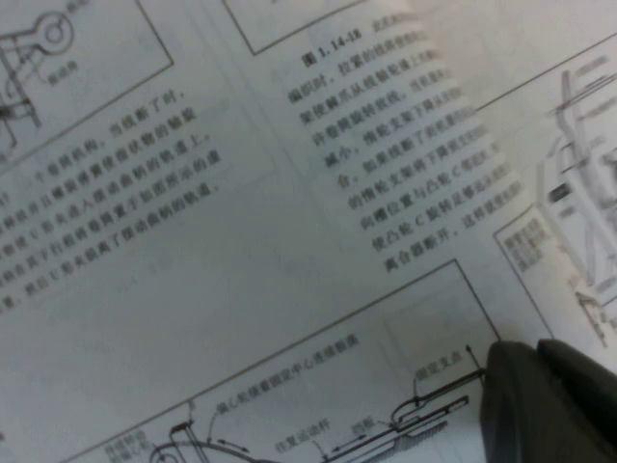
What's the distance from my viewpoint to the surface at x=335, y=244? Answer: The camera is separated from the surface at x=335, y=244 by 0.121 m.
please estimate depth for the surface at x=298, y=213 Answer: The estimated depth of the surface at x=298, y=213 from the camera is 0.122 m.
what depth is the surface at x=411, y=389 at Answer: Measured from the camera, the surface at x=411, y=389 is 0.117 m away.
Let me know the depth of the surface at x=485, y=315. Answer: In camera coordinates, the surface at x=485, y=315 has a depth of 0.119 m.
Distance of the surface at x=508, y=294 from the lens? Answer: The image puts the surface at x=508, y=294 at a depth of 0.120 m.
